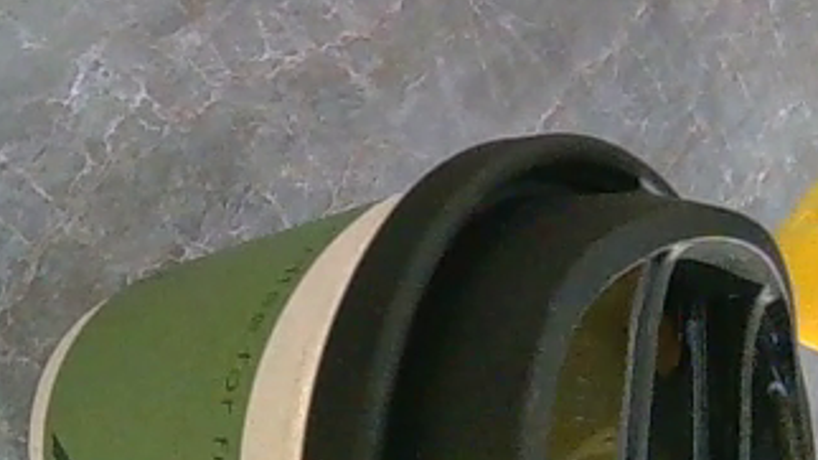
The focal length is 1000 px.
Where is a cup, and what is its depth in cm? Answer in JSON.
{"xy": [412, 448], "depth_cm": 10.4}
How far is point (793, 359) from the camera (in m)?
0.14
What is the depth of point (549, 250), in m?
0.11
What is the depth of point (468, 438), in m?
0.10
